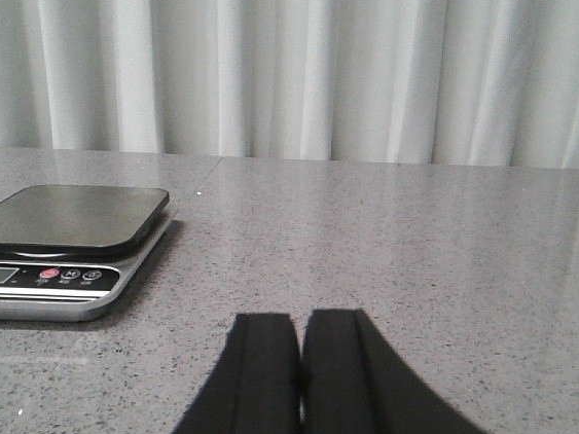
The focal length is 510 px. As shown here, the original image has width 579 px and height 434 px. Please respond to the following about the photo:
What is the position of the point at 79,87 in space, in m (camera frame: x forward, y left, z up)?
(0.787, 0.325, 0.200)

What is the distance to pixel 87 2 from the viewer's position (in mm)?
750

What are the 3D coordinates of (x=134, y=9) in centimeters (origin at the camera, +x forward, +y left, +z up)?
(73.0, 22.3, 29.8)

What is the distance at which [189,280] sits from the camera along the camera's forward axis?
391 mm

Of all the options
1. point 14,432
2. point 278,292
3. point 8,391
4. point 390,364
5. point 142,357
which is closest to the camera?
point 390,364

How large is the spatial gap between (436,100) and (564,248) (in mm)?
353

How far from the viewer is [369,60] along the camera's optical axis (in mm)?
749

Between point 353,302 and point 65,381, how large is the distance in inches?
7.55

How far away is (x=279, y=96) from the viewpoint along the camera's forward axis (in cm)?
77.9

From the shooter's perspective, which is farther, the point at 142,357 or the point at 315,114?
the point at 315,114

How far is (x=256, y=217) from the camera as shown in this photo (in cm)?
53.1

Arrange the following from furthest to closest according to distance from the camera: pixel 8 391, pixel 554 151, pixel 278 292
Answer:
pixel 554 151
pixel 278 292
pixel 8 391

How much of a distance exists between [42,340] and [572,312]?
0.355 m

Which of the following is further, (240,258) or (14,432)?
(240,258)

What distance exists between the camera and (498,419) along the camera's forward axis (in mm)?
259

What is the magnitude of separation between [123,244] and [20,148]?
541mm

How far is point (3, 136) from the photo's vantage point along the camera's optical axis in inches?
32.06

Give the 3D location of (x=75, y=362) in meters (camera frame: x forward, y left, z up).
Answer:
(0.292, 0.122, -0.083)

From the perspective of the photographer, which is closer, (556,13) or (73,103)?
(556,13)

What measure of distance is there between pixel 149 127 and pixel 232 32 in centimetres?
19.4

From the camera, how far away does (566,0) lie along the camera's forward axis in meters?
0.706

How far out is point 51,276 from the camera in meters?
0.344

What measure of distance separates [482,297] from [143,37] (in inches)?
23.66
